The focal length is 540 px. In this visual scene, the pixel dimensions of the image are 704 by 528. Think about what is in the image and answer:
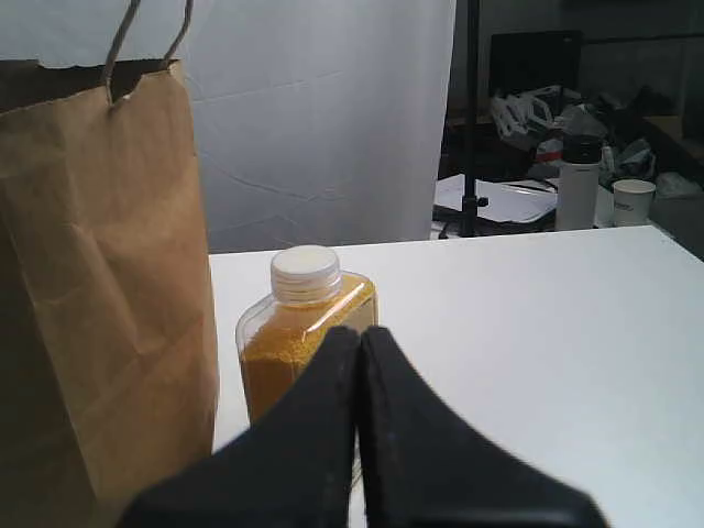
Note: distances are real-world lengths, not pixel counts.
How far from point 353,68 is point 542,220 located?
48.5 cm

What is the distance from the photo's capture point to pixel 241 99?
1.001 m

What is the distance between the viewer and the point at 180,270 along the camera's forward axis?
0.285 m

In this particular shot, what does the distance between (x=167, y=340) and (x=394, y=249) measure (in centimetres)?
44.7

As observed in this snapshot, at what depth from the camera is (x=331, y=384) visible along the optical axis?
0.289 ft

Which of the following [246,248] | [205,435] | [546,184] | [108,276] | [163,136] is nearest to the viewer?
[108,276]

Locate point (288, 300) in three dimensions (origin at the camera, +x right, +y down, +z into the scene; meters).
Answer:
(-0.034, 0.032, 0.293)

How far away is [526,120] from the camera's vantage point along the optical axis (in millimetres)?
3519

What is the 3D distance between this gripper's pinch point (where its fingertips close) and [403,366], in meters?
0.028

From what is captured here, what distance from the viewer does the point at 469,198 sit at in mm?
982

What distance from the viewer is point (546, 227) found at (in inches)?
43.60

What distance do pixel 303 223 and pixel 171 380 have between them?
2.731 ft

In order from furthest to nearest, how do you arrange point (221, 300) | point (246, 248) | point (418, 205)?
point (246, 248)
point (418, 205)
point (221, 300)

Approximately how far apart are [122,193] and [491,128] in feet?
12.040

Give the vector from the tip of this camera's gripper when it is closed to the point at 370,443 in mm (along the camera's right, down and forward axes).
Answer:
(2, -1, -32)

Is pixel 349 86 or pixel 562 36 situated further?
pixel 562 36

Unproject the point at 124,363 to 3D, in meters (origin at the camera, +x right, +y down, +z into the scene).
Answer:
(-0.106, 0.057, 0.256)

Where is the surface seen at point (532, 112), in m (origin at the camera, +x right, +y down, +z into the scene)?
(1.176, -0.834, 3.525)

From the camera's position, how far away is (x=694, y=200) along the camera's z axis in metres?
2.803

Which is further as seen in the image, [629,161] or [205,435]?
[629,161]

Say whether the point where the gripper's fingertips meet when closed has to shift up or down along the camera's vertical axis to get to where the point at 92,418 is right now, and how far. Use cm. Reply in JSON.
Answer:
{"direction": "down", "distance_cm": 4.6}

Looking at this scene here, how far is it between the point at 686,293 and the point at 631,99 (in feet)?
11.773

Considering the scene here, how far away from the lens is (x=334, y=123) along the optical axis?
103.1 centimetres

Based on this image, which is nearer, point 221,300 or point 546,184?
point 221,300

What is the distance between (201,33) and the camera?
0.950 meters

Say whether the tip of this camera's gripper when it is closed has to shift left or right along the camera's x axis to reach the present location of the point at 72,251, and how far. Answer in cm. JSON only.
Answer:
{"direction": "left", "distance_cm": 11.1}

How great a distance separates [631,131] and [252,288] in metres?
3.278
